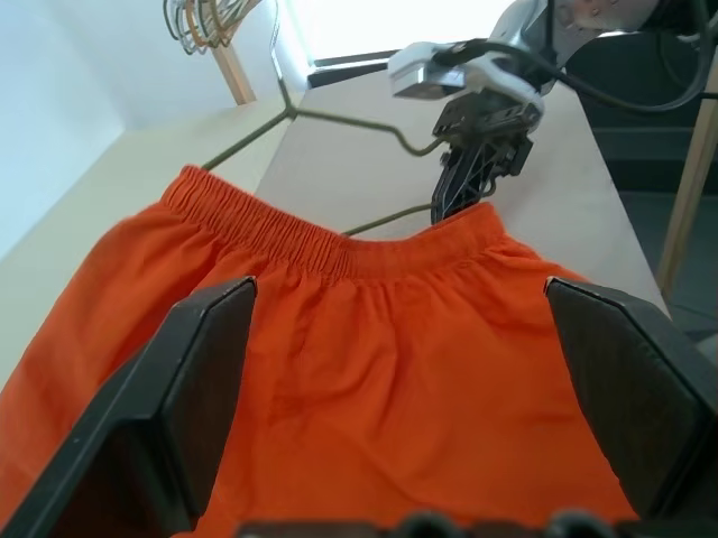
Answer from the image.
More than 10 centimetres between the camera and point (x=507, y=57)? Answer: yep
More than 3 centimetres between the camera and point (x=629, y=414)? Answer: yep
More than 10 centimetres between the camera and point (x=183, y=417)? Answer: nope
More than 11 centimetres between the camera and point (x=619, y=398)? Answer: nope
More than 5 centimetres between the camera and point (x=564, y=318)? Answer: yep
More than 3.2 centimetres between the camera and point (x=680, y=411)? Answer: yep
